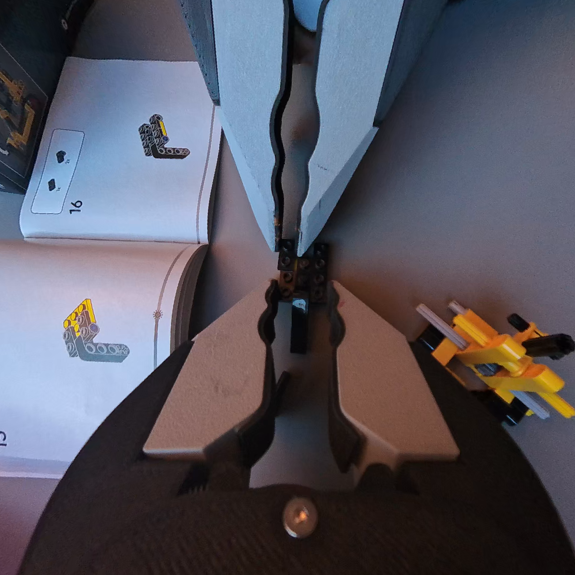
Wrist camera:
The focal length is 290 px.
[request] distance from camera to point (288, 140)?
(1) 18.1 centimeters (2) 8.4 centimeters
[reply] (1) 18.1 centimeters
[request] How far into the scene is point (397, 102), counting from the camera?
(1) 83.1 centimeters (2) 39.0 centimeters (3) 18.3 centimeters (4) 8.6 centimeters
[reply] (3) 18.3 centimeters
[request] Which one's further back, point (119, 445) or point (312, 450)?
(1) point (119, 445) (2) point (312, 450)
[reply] (2) point (312, 450)
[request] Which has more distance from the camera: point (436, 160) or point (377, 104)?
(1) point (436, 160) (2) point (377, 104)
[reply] (1) point (436, 160)
